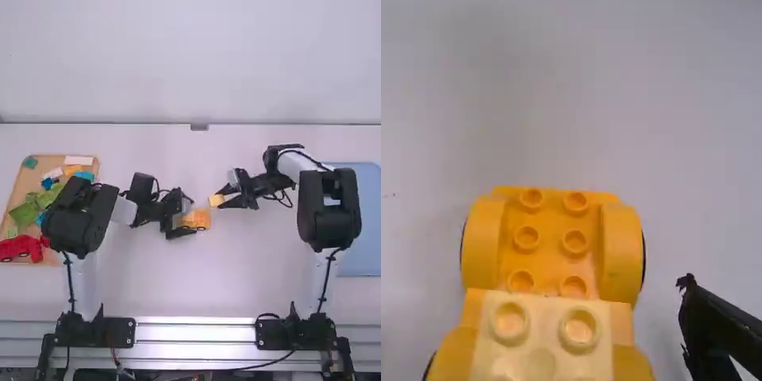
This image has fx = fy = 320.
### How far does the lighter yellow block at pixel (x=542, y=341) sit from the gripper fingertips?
2.1 cm

